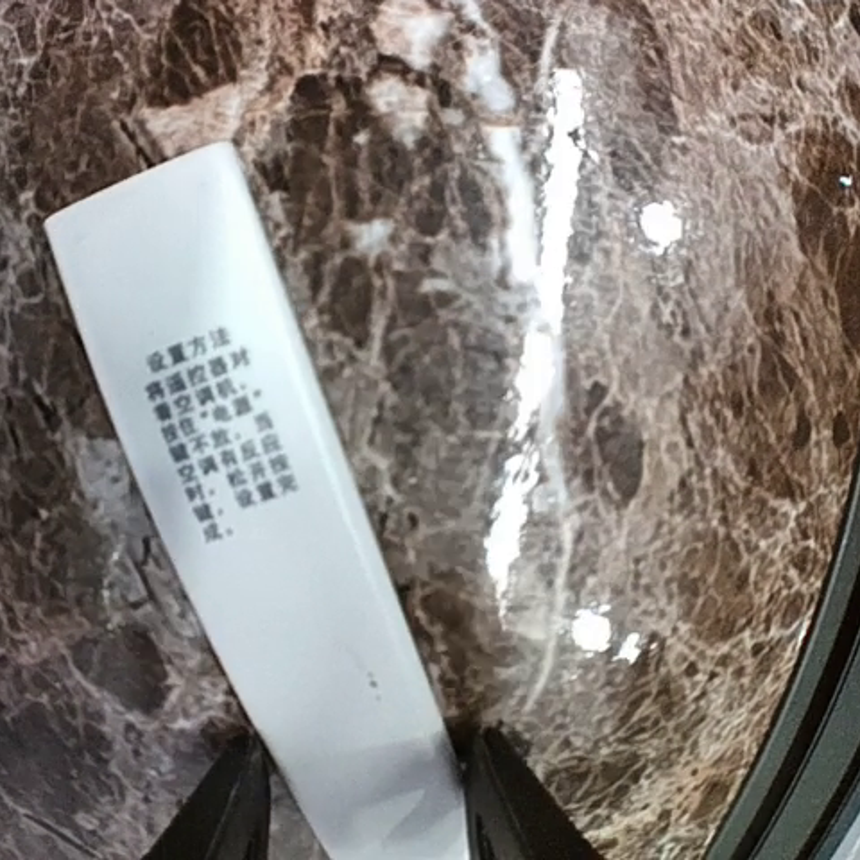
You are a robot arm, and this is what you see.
tool tip to the white battery cover at <244, 502>: 0.049 meters
